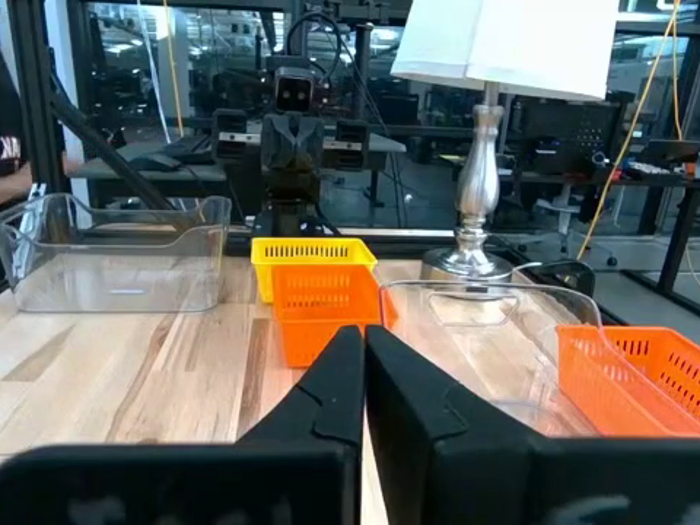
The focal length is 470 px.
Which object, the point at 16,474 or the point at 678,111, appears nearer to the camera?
the point at 16,474

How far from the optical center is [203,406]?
1.260 feet

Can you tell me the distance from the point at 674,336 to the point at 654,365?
3.2 centimetres

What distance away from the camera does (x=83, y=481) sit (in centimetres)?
3.3

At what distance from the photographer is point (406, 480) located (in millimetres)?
71

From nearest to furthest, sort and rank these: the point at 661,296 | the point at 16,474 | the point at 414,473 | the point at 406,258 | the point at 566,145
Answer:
1. the point at 16,474
2. the point at 414,473
3. the point at 406,258
4. the point at 566,145
5. the point at 661,296

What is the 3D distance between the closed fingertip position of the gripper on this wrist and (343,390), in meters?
0.038

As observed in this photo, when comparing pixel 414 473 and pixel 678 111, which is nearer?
pixel 414 473

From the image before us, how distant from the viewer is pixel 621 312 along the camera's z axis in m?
2.788

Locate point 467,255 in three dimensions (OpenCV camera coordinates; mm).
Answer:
(161, -9, 664)

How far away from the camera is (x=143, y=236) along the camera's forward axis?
2.405 ft

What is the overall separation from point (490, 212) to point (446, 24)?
0.819 feet

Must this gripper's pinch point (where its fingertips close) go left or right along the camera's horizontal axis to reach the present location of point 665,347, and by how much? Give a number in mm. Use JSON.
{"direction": "right", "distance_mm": 283}

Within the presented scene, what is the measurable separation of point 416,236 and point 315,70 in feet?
1.208

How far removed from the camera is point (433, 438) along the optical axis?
6.0cm

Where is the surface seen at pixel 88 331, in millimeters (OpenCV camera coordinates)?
(-279, 74, 484)

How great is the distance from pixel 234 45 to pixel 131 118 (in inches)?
38.34

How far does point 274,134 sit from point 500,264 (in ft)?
1.184

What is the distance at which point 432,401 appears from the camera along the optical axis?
69 mm

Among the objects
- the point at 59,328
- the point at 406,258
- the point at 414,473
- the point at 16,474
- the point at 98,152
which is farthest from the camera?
the point at 406,258

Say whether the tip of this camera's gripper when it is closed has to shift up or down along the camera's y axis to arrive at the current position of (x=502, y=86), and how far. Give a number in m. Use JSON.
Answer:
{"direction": "up", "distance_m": 0.212}

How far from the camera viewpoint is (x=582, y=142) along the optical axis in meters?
2.409

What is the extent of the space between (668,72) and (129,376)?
4.263m

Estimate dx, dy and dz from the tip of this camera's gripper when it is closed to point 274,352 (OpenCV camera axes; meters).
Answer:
(-0.081, 0.073, 0.366)

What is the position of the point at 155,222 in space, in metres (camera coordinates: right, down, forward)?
(-0.307, -0.063, 0.724)

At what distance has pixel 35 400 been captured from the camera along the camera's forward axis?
14.63 inches

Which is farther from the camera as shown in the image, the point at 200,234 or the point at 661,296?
the point at 661,296
